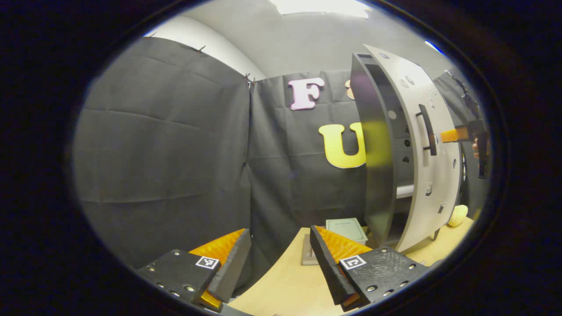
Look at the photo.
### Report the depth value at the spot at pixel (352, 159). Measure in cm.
81 cm or so.

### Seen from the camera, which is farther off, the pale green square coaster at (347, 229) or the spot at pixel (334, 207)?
The spot at pixel (334, 207).

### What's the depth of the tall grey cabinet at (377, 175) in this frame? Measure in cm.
47 cm or so.

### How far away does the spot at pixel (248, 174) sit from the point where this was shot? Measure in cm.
I'd estimate 102 cm.

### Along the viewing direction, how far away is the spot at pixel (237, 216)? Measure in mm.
Maybe 823 mm.

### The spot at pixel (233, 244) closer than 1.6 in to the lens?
No.

